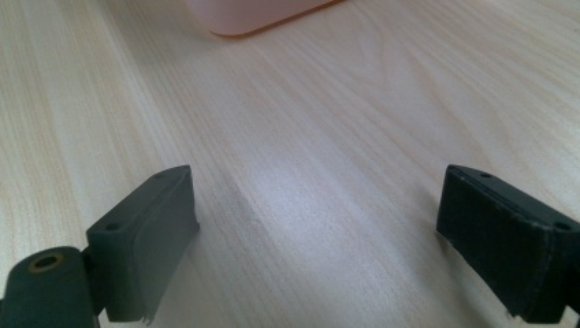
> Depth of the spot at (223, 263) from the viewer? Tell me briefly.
9.1 cm from the camera.
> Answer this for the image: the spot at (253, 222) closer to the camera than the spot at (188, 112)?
Yes.
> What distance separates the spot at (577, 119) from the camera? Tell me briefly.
11.3 cm, roughly.
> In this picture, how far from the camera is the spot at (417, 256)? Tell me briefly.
It's about 9.0 cm away.
